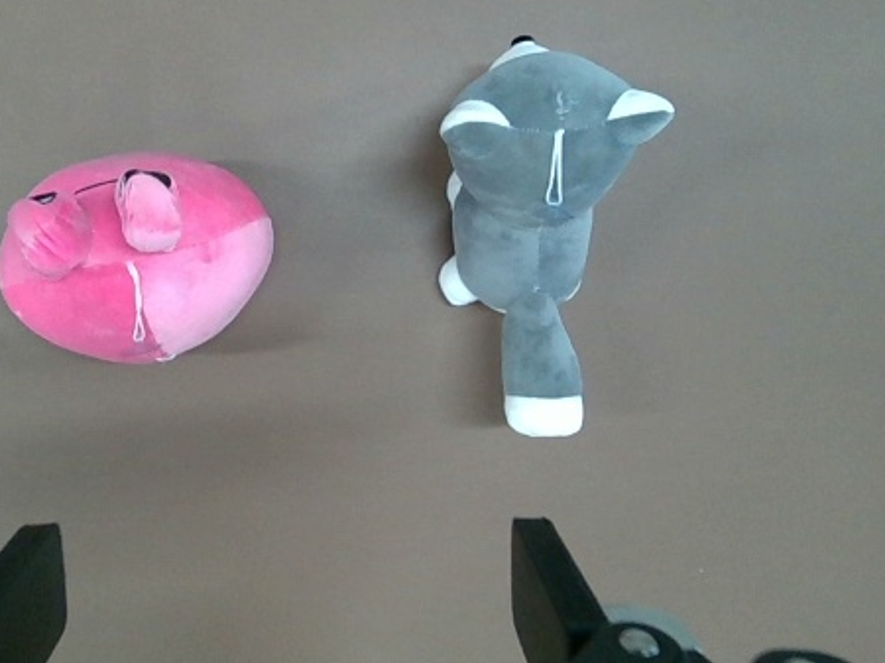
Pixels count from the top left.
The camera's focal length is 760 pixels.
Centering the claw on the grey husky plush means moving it 13.7 centimeters right and 10.1 centimeters up.
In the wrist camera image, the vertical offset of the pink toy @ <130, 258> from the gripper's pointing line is 2.4 centimeters up.
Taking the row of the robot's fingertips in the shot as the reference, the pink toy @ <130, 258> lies above it.
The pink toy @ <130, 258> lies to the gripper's left.
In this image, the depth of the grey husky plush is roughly 45.3 centimeters.
